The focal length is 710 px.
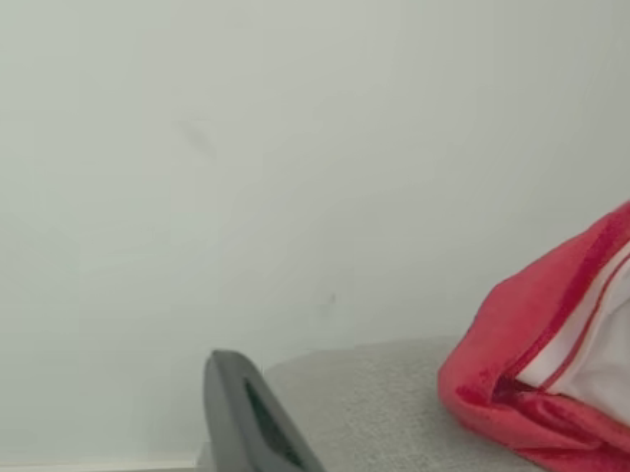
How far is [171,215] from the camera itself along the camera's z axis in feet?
2.20

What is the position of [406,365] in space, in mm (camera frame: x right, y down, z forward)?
(54, 79, 461)

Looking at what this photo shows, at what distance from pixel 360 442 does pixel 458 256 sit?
0.41m

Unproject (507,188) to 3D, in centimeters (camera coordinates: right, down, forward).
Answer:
(17.1, -4.2, 75.6)

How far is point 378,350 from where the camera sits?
0.49 metres

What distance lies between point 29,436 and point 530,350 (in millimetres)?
547

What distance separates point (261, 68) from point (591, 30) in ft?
0.94

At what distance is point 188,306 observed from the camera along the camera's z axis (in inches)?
27.79

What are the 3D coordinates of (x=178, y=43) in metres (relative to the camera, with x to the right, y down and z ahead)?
(-0.116, -0.167, 0.622)

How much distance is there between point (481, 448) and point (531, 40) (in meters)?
0.44

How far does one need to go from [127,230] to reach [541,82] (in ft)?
1.28

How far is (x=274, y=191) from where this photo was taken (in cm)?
69.2

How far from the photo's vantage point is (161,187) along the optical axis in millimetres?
657

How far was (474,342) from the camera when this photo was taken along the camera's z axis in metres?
0.37

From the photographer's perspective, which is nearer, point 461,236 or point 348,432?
point 348,432

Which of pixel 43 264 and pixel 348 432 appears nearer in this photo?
pixel 348 432

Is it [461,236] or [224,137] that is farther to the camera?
[461,236]

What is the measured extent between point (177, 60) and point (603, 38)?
1.217ft

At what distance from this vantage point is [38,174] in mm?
619

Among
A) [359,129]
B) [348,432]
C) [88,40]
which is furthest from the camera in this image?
[359,129]

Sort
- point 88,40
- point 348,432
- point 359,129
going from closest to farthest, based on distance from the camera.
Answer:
point 348,432 < point 88,40 < point 359,129

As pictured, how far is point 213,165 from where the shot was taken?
0.67 metres

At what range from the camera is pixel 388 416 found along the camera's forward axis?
40.5 cm
